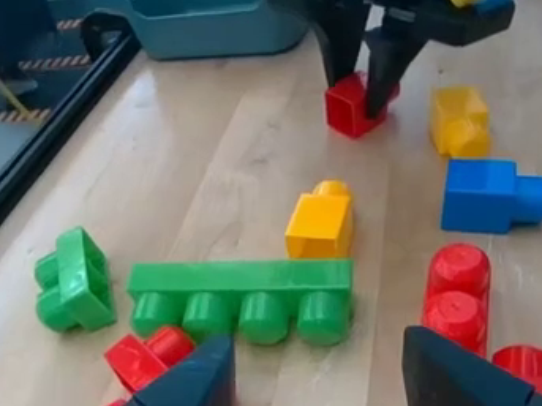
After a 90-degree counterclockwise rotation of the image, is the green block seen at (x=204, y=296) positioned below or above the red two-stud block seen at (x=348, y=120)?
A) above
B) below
B
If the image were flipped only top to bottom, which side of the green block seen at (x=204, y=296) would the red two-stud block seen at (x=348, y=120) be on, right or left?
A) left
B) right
B
